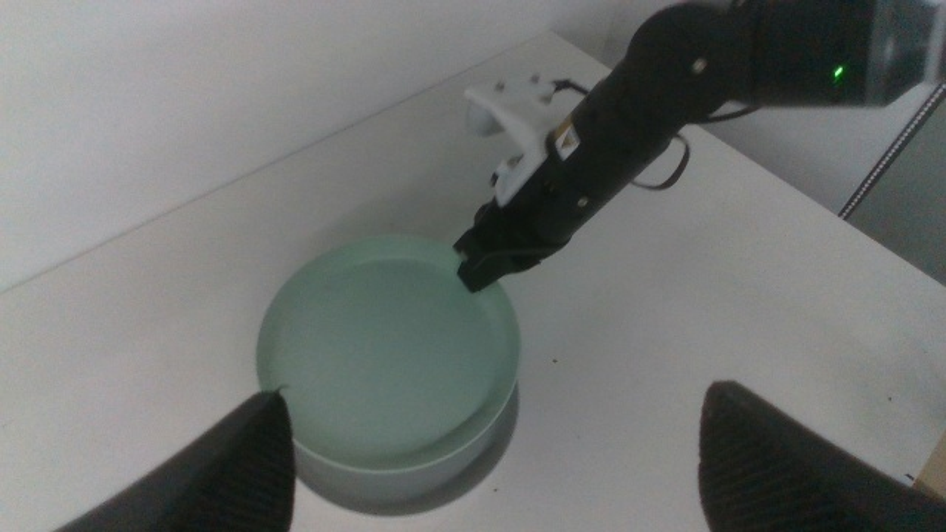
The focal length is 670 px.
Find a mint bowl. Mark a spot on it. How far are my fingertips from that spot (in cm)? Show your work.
Where the fingertips would meet: pixel (501, 430), depth ≈ 11.9 cm
Mint bowl: pixel (388, 348), depth ≈ 49.7 cm
Forward = object depth - fingertip depth = 49.7 - 11.9 = 37.8 cm
Right of the fingertips ≈ -7.2 cm
Down from the fingertips ≈ 3.0 cm
Distance = √(forward² + right² + down²) = √(37.8² + (-7.2)² + 3.0²) = 38.6 cm
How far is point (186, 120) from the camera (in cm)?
58.7
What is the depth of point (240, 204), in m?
0.652
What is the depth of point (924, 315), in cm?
63.7
